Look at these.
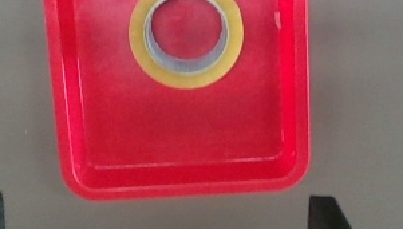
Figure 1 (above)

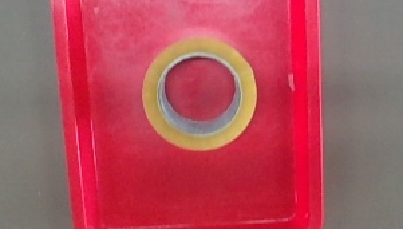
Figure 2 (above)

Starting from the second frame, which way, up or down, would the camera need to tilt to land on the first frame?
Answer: down
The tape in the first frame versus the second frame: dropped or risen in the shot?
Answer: risen
